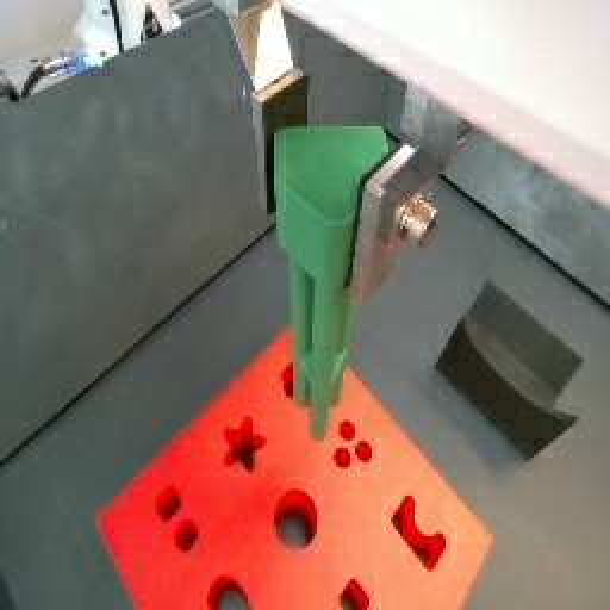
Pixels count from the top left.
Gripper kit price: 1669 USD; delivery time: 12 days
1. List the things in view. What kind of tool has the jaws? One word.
gripper
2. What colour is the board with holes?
red
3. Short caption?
Robot gripper holding a pronged part
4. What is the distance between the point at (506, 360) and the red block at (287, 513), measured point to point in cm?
roughly 29.2 centimetres
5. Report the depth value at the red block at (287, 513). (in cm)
roughly 34.7 centimetres
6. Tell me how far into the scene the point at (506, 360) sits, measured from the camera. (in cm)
roughly 44.3 centimetres
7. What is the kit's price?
1669 USD
